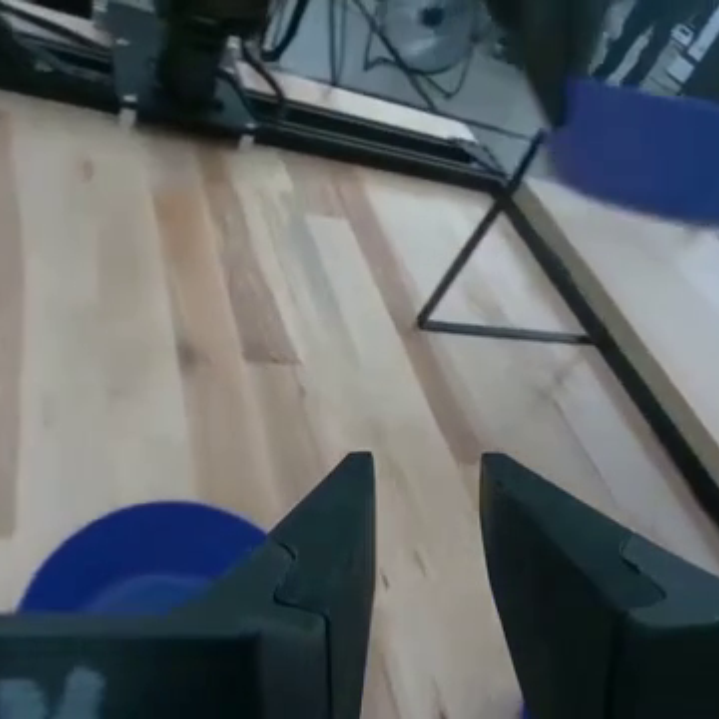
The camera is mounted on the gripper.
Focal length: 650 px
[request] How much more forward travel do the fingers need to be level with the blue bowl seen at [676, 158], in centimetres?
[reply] Approx. 18 centimetres.
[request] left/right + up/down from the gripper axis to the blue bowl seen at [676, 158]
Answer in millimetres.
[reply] It's 114 millimetres to the right and 41 millimetres up.
